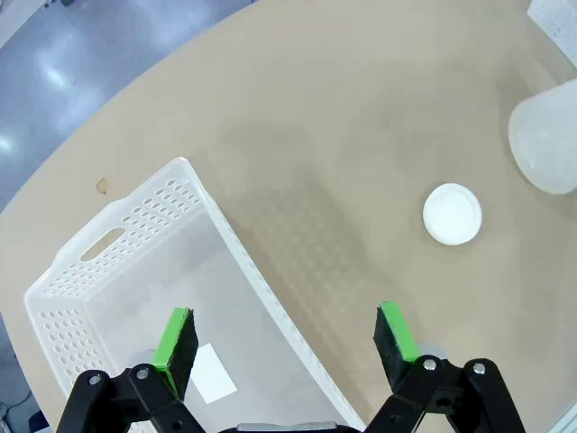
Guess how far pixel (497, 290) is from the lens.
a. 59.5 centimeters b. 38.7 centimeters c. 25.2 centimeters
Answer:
c
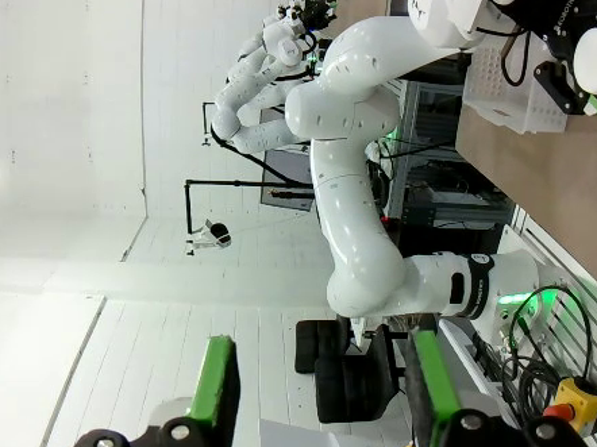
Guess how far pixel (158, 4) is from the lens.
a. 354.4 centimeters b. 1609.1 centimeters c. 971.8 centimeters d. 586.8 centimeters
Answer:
a
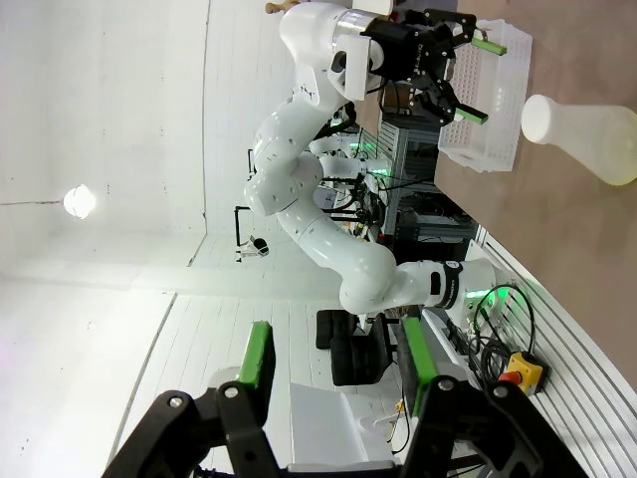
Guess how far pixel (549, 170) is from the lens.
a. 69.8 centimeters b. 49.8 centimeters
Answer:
b
